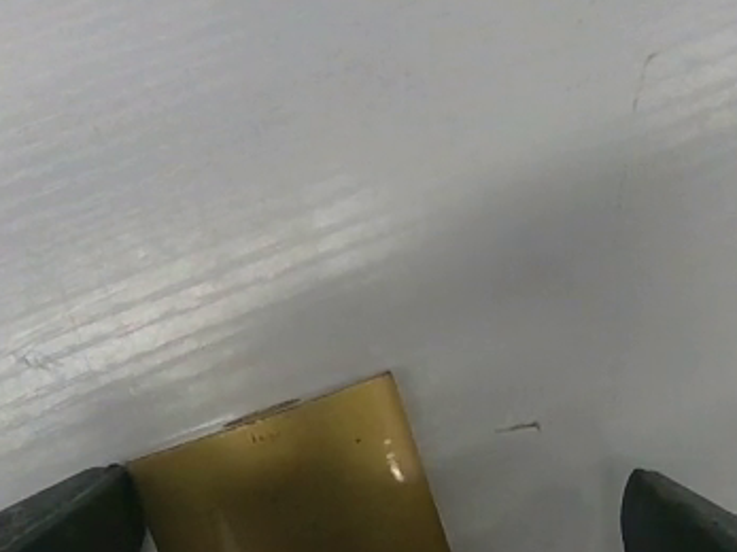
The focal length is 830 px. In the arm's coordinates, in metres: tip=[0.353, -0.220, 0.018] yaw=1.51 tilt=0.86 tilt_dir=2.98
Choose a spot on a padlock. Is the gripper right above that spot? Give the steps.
Padlock: at (294, 546)
Where the gripper would land: (378, 482)
Gap right in the picture ≈ -0.015 m
Gap up in the picture ≈ -0.011 m
Picture right, in the arm's axes = (cos(yaw), sin(yaw)) = (cos(1.51), sin(1.51)) = (0.061, 0.998)
Picture up, in the arm's axes = (-sin(yaw), cos(yaw)) = (-0.998, 0.061)
Move = gap right * picture right + gap up * picture up = -0.015 * (0.061, 0.998) + (-0.011) * (-0.998, 0.061) = (0.010, -0.016) m
New position = tip + move = (0.353, -0.220) + (0.010, -0.016) = (0.363, -0.236) m
Length of the move = sqrt(0.010^2 + (-0.016)^2) = 0.019 m
Lined up (within 0.02 m)? 0.019 < 0.02, so yes
